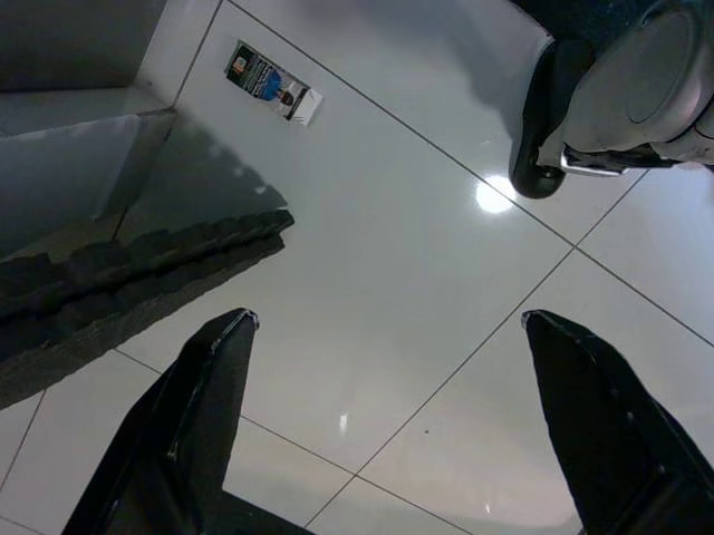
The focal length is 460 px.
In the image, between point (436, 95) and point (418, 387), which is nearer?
point (436, 95)

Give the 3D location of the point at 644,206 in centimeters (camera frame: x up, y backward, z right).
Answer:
(8.4, -62.8, 38.7)

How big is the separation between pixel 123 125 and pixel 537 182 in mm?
507

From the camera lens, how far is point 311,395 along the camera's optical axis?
79.4cm

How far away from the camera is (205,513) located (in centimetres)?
7.8

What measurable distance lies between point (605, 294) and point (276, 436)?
61.7cm

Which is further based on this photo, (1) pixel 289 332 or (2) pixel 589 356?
(1) pixel 289 332

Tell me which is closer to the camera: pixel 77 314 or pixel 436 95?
pixel 77 314

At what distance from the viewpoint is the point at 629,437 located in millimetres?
71

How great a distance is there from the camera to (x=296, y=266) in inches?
26.97

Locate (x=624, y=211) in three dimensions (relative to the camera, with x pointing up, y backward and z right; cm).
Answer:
(7.9, -63.2, 36.1)

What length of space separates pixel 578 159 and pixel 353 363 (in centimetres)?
49.3

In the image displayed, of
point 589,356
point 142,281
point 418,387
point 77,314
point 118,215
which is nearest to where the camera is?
point 589,356

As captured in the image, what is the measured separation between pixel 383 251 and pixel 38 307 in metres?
0.473

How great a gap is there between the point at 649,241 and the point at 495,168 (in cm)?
25.2

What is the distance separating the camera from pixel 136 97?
0.550m

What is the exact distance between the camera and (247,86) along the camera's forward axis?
0.566 meters

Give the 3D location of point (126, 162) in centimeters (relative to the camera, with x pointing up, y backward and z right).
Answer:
(12.8, -54.5, -29.2)

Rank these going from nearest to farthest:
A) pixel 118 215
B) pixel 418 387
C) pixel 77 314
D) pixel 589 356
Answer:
pixel 589 356 → pixel 77 314 → pixel 118 215 → pixel 418 387

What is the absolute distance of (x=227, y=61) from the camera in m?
0.574

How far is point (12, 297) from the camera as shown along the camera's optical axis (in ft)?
0.702

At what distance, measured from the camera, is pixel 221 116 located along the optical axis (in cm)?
60.0

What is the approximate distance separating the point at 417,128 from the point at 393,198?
0.100m
